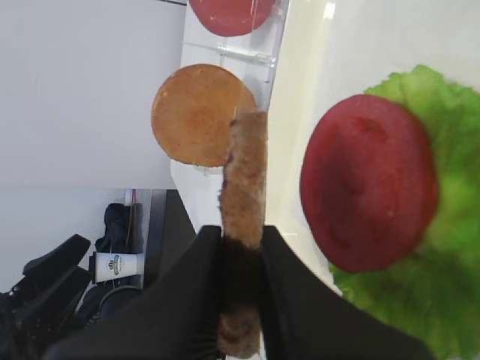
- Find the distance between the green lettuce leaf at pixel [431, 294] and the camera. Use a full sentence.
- From the viewpoint of this photo, the green lettuce leaf at pixel [431, 294] is 139 mm away.
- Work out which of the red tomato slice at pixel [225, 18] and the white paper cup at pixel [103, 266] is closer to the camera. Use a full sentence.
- For the red tomato slice at pixel [225, 18] versus the white paper cup at pixel [103, 266], closer to the camera is the red tomato slice.
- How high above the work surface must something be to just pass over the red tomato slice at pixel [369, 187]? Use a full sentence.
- The top of the red tomato slice at pixel [369, 187] is 30 mm above the work surface.
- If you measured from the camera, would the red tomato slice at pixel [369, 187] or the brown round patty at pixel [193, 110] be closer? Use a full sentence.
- Of the red tomato slice at pixel [369, 187] and the brown round patty at pixel [193, 110], the camera is closer to the red tomato slice.
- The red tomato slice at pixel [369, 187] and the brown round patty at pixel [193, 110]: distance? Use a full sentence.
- The vector from the red tomato slice at pixel [369, 187] to the brown round patty at pixel [193, 110] has a length of 204 mm.
